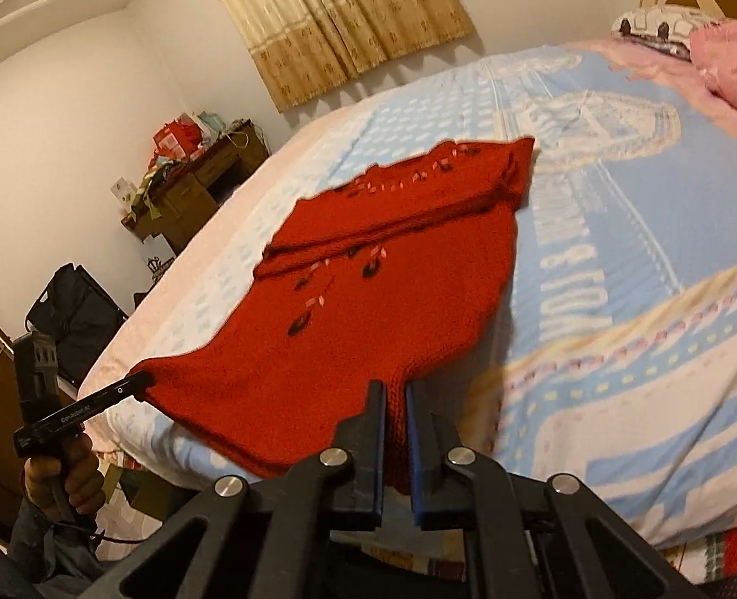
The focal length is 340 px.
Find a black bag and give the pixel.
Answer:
(73, 308)

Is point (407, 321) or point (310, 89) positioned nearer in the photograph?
point (407, 321)

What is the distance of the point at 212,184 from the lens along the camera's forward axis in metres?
2.237

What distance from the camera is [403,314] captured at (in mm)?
257

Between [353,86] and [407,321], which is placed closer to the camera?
[407,321]

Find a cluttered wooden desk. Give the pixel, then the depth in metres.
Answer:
[195,187], 1.918 metres

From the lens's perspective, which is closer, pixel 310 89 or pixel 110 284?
pixel 110 284

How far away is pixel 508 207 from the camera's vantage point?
30.5cm

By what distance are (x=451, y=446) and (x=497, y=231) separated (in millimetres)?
247

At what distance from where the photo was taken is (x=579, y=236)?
23.2cm

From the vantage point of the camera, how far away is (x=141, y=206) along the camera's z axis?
1.751 meters

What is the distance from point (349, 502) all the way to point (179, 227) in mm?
2205

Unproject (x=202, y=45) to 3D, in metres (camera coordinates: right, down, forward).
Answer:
(-1.416, -2.081, 1.953)

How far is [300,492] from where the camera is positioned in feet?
0.220

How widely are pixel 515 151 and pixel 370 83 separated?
2162 millimetres

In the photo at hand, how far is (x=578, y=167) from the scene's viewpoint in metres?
0.330

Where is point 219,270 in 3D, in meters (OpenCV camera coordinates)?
(-0.298, -0.058, 0.629)

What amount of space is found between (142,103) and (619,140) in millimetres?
3132

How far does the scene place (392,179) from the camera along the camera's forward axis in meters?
0.529
